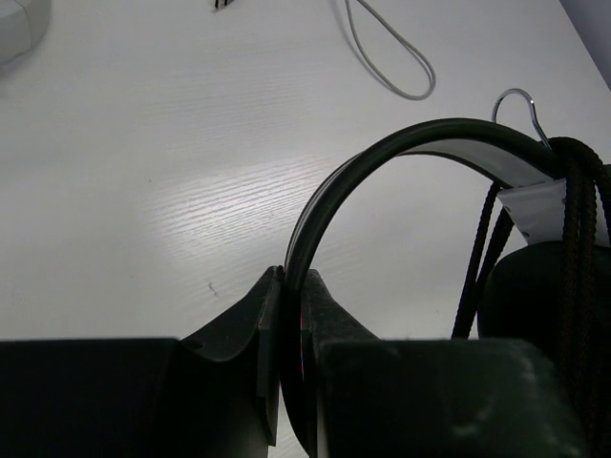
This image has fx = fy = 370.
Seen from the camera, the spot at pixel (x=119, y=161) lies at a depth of 30.1 centimeters.
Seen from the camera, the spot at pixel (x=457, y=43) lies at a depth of 48.4 centimeters.
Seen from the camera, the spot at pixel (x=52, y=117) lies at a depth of 29.3 centimeters.
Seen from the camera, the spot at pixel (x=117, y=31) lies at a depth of 33.2 centimeters.
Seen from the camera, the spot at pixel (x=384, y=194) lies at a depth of 37.8 centimeters.
